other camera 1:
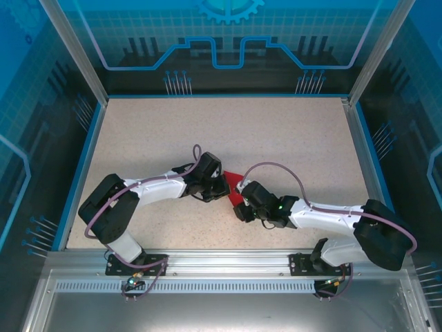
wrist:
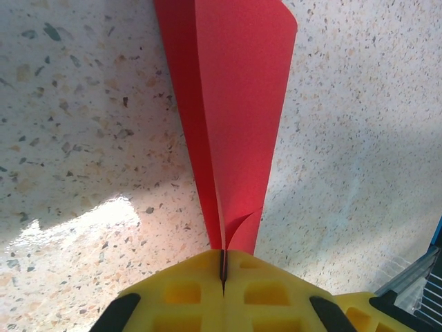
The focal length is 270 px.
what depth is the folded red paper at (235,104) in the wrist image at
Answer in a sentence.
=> The depth is 0.125 m.
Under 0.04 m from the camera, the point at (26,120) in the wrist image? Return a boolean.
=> False
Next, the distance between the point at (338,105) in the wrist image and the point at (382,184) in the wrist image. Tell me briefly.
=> About 0.134 m apart.
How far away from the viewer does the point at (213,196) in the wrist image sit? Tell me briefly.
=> Somewhere near 0.128 m.
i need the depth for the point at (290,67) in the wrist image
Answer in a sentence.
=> The camera is 0.143 m from the point at (290,67) in the wrist image.
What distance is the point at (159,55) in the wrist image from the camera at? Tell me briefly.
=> 0.101 m from the camera.
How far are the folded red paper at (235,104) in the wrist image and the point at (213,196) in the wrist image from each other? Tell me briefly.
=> Just about 0.044 m.
